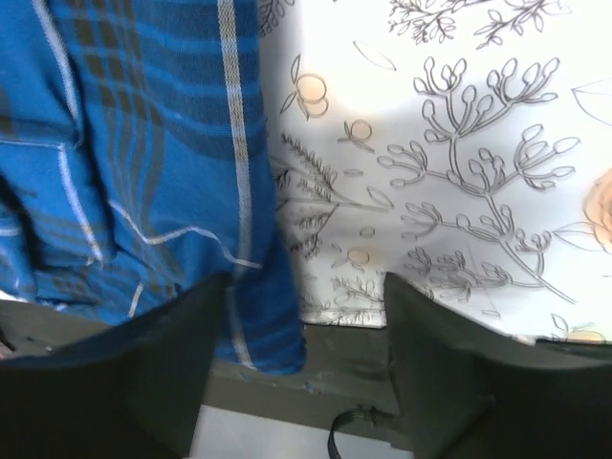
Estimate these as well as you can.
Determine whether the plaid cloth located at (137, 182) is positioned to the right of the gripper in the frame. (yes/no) no
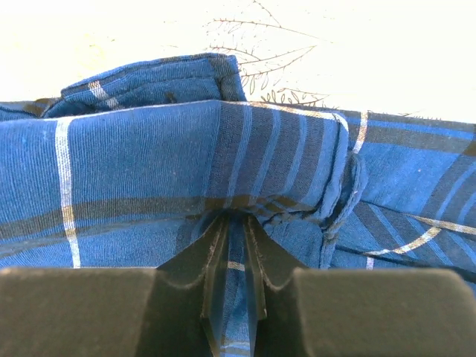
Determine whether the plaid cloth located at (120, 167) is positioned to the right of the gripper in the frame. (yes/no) no
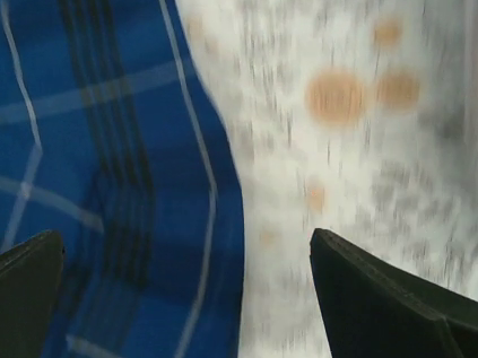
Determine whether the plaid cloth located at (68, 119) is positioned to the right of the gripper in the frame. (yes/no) no
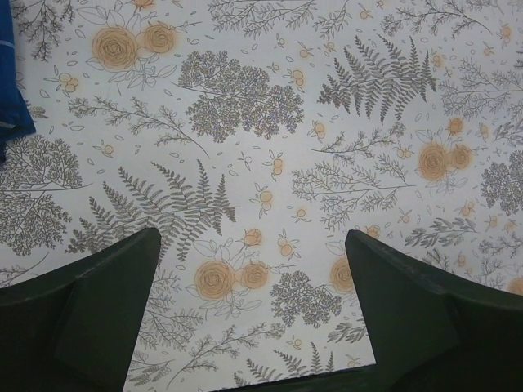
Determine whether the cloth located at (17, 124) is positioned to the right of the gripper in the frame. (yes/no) no
